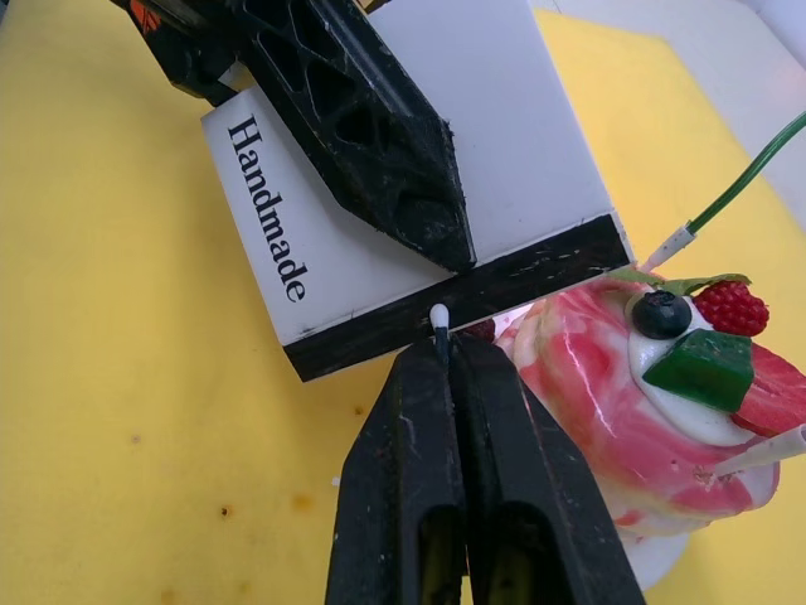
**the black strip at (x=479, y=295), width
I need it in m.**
Roughly 0.011 m.

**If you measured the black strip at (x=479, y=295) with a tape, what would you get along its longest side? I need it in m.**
I'd say 0.085 m.

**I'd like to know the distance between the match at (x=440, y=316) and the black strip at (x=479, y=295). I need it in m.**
The distance is about 0.011 m.

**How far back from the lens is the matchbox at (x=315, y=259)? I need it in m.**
Estimated at 0.122 m.

